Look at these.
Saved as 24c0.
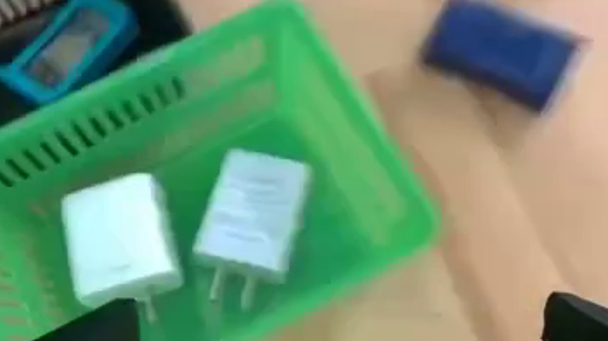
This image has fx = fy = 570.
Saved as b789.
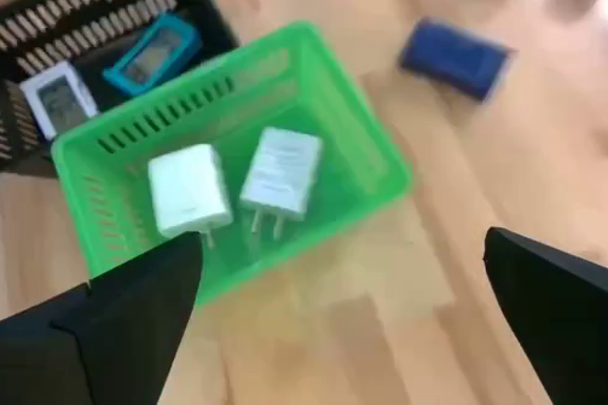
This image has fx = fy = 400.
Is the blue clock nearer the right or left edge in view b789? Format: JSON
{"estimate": "left"}
